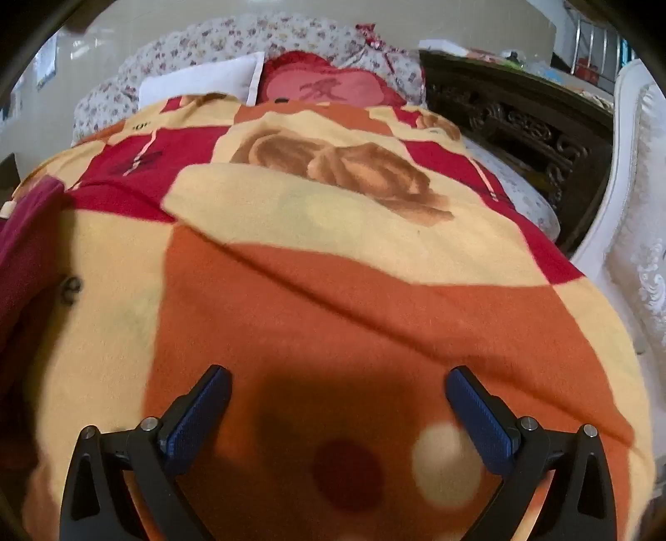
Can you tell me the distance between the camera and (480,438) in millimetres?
71

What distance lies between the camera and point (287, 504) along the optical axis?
7.4 centimetres

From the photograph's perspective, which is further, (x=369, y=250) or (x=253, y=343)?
(x=369, y=250)

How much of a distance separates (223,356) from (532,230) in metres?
0.243

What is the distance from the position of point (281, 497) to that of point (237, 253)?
11.5cm

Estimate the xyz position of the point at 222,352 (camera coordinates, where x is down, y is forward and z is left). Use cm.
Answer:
(2.5, 10.4, 5.0)

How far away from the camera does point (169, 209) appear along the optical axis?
12.6cm

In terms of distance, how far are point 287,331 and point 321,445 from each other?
2.05 inches

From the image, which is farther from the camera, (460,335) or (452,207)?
(452,207)

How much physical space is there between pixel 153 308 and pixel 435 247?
16.0 centimetres

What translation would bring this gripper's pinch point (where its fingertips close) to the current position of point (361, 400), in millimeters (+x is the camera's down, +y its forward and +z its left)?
(7, -30, -10)

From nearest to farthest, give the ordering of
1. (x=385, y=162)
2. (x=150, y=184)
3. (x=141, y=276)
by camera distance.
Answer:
(x=141, y=276) < (x=150, y=184) < (x=385, y=162)

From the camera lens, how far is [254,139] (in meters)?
0.240

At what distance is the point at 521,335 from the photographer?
106 mm

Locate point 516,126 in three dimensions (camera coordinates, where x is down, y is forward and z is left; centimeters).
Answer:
(-51.7, 50.7, -55.6)

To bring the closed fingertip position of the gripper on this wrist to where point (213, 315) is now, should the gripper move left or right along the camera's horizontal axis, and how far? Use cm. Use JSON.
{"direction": "left", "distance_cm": 5.8}

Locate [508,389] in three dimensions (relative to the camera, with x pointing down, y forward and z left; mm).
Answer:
(43, 93, -80)

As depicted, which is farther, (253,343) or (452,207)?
(452,207)

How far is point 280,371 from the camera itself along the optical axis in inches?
4.10

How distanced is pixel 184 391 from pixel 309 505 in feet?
0.230

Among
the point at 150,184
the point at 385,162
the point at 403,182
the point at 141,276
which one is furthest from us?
the point at 385,162

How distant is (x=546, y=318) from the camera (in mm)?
111

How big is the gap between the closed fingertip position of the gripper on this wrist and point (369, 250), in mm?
63

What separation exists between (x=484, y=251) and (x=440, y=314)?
67mm

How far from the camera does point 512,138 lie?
0.556 metres

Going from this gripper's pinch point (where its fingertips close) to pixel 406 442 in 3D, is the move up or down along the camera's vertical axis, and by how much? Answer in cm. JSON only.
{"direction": "down", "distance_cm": 2.3}

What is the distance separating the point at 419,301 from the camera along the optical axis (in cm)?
11.9
